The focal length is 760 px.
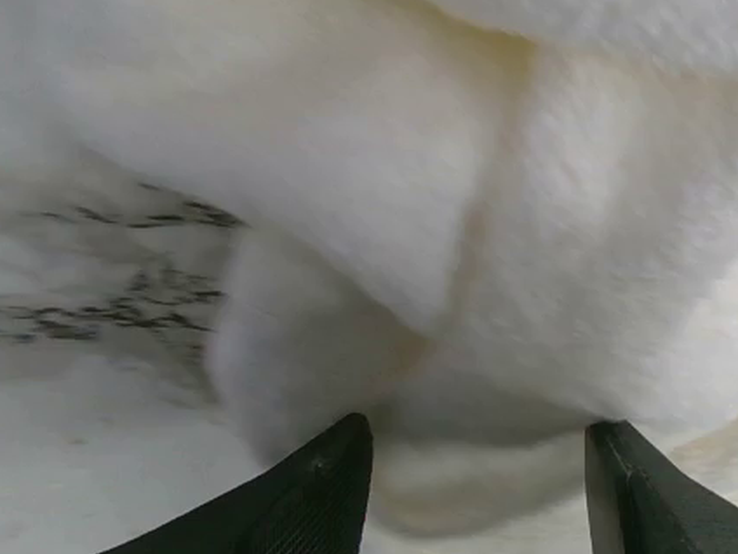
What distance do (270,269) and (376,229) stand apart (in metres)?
0.02

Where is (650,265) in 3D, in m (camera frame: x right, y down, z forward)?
(0.049, -0.002, 0.127)

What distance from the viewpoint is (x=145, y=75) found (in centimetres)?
12.9

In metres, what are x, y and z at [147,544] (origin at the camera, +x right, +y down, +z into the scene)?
(-0.024, 0.030, 0.088)

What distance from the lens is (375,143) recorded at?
0.13 metres

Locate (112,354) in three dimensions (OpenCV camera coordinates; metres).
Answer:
(-0.046, 0.015, 0.150)

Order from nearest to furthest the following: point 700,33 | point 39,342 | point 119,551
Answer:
point 119,551 → point 700,33 → point 39,342

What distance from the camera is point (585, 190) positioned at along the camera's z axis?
4.98 inches

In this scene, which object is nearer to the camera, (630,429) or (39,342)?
(630,429)

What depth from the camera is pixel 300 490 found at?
103 millimetres

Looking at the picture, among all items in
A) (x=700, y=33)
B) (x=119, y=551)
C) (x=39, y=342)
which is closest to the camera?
(x=119, y=551)

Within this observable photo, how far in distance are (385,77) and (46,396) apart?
0.09m

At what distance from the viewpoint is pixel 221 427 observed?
16.2 centimetres

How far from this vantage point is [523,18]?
122 millimetres

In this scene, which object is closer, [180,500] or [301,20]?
[301,20]

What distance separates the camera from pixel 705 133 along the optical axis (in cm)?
12.1

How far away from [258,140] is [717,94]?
0.08 meters

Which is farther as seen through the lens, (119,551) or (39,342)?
(39,342)

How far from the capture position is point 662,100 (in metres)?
0.12

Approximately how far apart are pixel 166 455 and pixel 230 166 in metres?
0.06

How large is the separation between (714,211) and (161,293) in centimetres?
10.1

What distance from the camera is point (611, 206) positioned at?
0.415 feet

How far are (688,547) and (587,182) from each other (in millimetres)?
69
